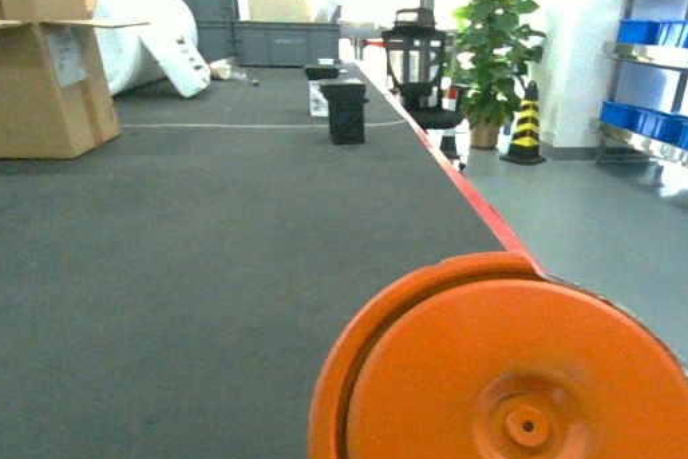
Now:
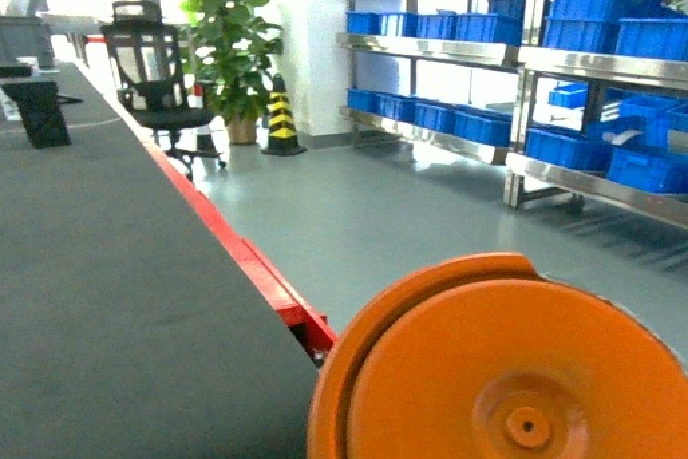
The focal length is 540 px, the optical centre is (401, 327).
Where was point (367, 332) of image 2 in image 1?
moved
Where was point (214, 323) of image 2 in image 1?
hidden
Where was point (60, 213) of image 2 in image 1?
[362, 214]
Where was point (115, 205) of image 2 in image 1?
[411, 212]
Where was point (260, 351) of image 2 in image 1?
hidden
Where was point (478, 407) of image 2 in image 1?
moved
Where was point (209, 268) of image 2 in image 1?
hidden
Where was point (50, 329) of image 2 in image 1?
hidden
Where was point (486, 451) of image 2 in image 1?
moved
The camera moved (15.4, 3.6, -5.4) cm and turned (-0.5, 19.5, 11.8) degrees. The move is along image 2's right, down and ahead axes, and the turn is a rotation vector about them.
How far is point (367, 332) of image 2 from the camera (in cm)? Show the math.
Match in image 1: it moved, so can't triangulate
Depth by eye ~ 6.8 cm
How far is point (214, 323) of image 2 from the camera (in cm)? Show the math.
Match in image 1: hidden, so can't triangulate
Depth by eye ~ 56.0 cm
